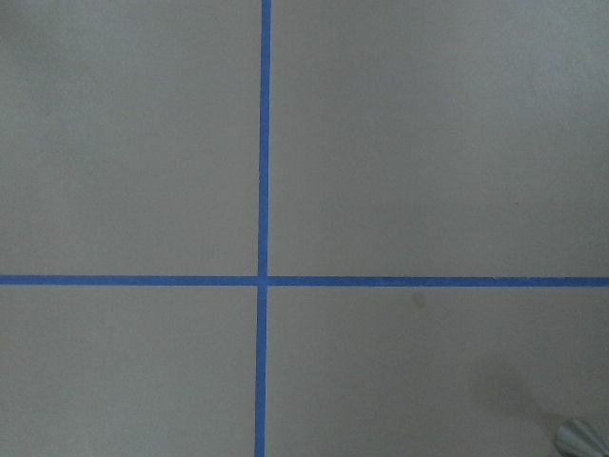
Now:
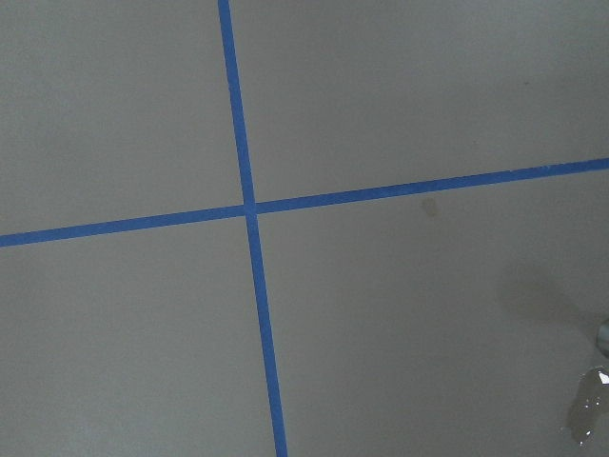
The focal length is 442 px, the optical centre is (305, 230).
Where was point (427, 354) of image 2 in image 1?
[401, 431]
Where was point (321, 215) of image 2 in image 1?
[323, 294]
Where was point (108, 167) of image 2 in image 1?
[146, 228]
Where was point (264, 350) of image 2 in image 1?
[257, 407]
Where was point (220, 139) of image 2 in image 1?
[245, 217]
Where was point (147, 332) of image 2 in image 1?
[157, 377]
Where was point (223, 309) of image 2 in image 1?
[226, 366]
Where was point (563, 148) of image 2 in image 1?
[543, 263]
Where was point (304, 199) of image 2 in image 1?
[311, 278]
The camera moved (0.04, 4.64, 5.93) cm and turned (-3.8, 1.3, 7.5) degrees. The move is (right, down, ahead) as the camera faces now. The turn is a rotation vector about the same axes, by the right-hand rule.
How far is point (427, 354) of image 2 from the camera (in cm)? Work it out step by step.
In image 1: (401, 431)
Lens distortion: small
Corrected for the turn = (401, 431) rotated by (3.8, -1.3, -7.5) degrees = (411, 383)
Disparity in y = 383 - 354 = 29 px
Pixels from centre = 383 - 230 = 153 px
Depth = (focal length * move down - pixels from centre * move ahead) / disparity = (442 * 4.64 - 153 * 5.93) / 29 = (2050.88 - 907.29) / 29 = 1143.59 / 29 = 39.4 cm
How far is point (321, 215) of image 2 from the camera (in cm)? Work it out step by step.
In image 1: (323, 294)
Lens distortion: small
Corrected for the turn = (323, 294) rotated by (3.8, -1.3, -7.5) degrees = (319, 262)
Disparity in y = 262 - 215 = 47 px
Pixels from centre = 262 - 230 = 32 px
Depth = (focal length * move down - pixels from centre * move ahead) / disparity = (442 * 4.64 - 32 * 5.93) / 47 = (2050.88 - 189.76) / 47 = 1861.12 / 47 = 39.6 cm
